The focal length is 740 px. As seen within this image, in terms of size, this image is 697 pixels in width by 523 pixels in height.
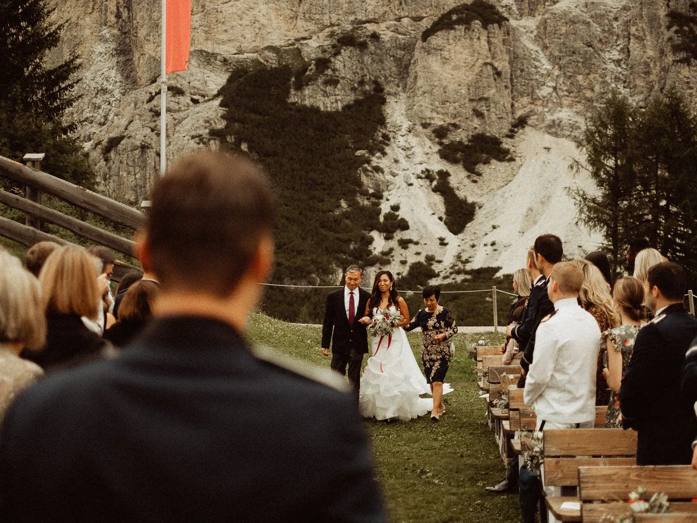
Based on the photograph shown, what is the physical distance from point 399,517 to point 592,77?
6510cm

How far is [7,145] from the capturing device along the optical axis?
16867 millimetres

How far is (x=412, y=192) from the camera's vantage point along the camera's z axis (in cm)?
5938

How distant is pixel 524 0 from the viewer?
2761 inches

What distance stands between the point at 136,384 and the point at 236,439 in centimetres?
19

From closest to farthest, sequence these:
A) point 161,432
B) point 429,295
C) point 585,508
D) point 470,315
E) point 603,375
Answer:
point 161,432 → point 585,508 → point 603,375 → point 429,295 → point 470,315

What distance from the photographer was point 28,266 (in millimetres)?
4471

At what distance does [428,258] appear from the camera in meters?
54.7

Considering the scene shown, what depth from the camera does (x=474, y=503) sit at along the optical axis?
7364 mm

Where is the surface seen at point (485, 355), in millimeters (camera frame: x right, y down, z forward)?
(2191, 1499, 11789)

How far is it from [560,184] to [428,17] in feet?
75.0

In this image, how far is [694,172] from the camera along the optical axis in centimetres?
4123

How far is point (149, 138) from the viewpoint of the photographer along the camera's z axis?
63787 mm

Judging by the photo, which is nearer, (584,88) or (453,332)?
(453,332)

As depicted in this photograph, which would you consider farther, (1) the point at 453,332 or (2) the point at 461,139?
(2) the point at 461,139

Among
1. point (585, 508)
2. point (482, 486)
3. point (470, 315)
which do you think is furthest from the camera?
point (470, 315)

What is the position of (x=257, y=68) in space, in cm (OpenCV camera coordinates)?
(-833, -1768, 6769)

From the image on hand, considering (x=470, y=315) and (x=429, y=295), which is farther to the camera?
(x=470, y=315)

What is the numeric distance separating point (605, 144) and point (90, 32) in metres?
52.0

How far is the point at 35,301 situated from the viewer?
283 centimetres

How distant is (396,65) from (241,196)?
6927cm

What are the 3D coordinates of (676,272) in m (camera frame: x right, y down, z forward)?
(2.04, 0.07, 4.60)

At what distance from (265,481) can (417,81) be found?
220 ft
